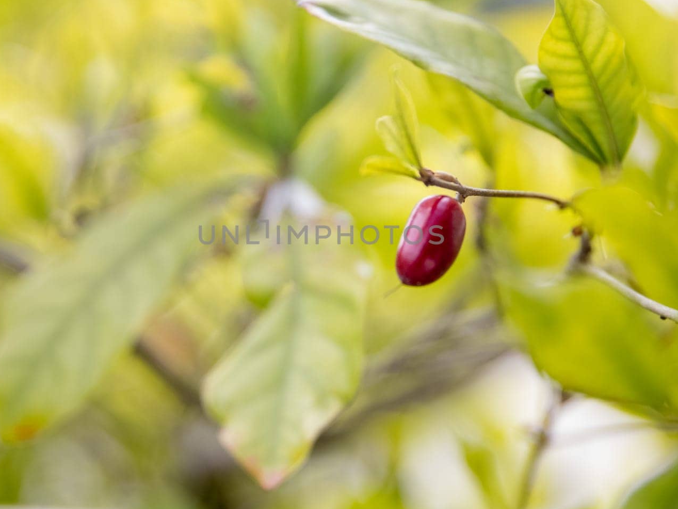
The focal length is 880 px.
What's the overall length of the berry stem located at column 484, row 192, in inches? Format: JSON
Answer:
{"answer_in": 1.3}
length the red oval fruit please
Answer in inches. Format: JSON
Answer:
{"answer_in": 0.9}
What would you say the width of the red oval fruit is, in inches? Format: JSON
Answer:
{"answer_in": 0.5}
